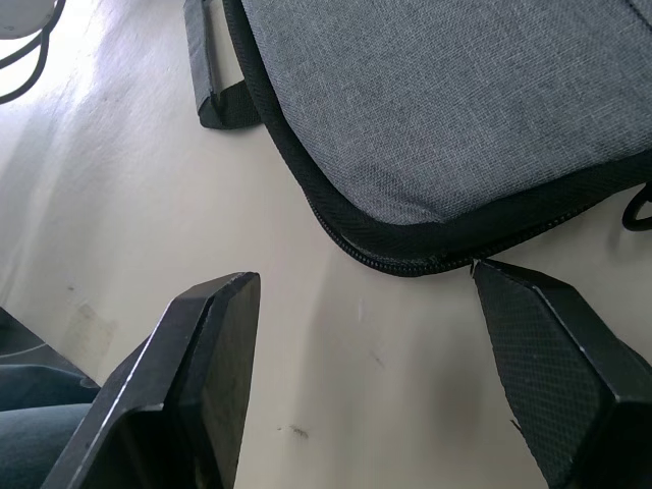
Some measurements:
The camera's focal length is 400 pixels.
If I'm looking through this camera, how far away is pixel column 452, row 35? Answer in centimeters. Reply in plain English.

Relative to the camera, pixel column 452, row 35 sits at a depth of 10.3 centimeters.

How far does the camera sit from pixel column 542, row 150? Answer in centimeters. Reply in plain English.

Pixel column 542, row 150 has a depth from the camera of 9.0 centimeters.

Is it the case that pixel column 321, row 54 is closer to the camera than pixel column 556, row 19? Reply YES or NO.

NO

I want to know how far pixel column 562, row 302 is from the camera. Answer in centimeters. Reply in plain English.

From the lens, pixel column 562, row 302 is about 7.2 centimeters away.

